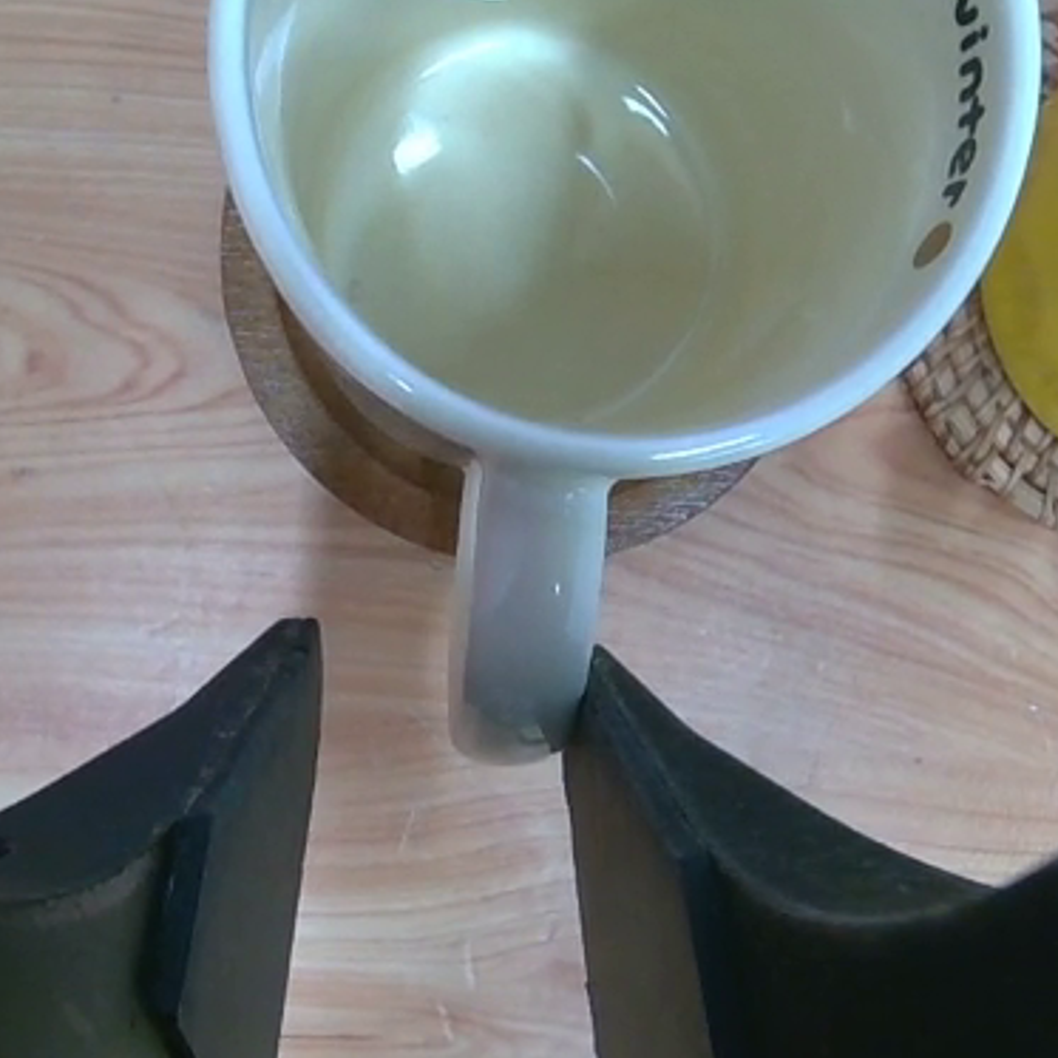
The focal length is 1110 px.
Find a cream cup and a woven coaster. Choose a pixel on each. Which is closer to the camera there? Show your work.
Cream cup: at (611, 117), depth ≈ 18.0 cm
Woven coaster: at (1016, 443), depth ≈ 20.9 cm
Comparison: 18.0 < 20.9
Answer: cream cup
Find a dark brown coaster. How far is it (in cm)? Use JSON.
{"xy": [327, 435], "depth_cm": 19.7}
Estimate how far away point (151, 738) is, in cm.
10.3
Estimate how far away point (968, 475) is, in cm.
21.1
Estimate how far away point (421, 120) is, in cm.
18.2
